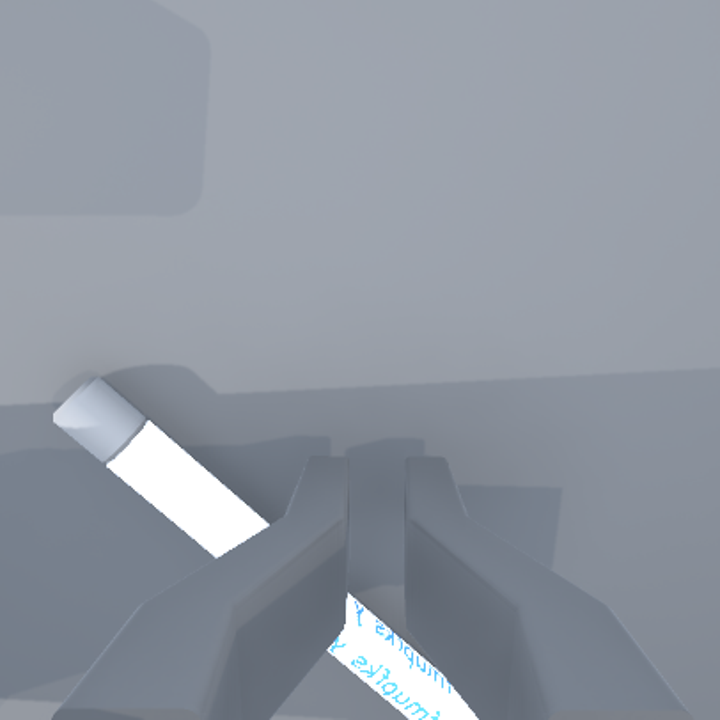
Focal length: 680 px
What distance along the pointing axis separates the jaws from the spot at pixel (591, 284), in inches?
0.3 inches
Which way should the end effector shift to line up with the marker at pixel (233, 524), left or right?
left
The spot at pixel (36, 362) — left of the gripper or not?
yes
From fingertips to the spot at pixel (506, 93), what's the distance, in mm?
83 millimetres
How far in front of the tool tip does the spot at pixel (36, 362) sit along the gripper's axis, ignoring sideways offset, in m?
0.013 metres
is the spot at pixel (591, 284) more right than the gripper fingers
yes
